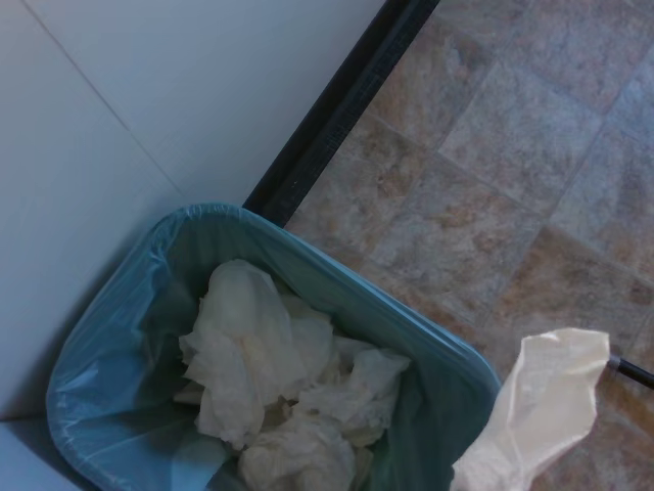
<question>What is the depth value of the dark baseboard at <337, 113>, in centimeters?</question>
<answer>96.5 centimetres</answer>
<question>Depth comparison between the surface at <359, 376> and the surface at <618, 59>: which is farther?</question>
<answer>The surface at <618, 59></answer>
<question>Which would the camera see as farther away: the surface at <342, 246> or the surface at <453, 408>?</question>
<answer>The surface at <342, 246></answer>
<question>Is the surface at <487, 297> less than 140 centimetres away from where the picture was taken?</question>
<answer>Yes</answer>
